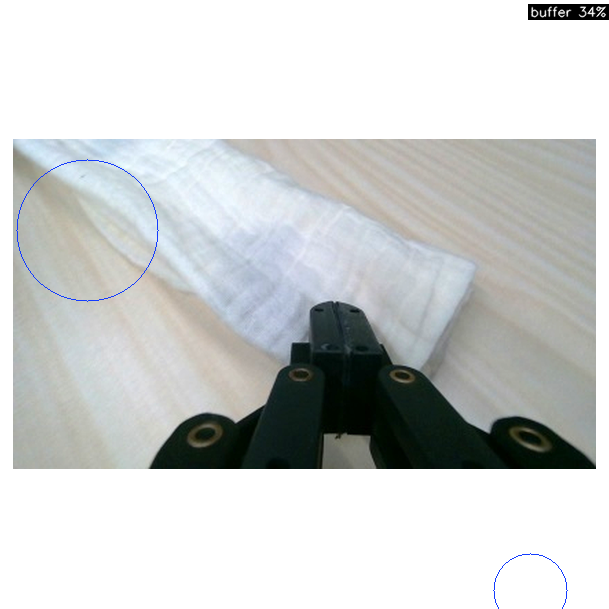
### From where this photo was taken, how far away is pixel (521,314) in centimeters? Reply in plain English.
Roughly 12.0 cm.

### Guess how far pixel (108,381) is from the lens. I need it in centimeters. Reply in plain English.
Looks like 11.6 cm.

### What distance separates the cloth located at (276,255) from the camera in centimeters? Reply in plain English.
Maybe 11.9 cm.

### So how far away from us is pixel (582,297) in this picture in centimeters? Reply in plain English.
The depth is 12.2 cm.

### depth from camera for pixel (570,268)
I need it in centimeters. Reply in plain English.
Roughly 12.9 cm.

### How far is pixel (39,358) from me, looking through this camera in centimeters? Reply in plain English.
Roughly 12.1 cm from the viewpoint.

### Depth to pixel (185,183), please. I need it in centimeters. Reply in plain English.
15.1 cm or so.

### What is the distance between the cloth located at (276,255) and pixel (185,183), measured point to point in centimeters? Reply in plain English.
They're about 7.3 cm apart.

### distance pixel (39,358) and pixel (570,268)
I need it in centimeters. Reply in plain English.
Just about 22.7 cm.

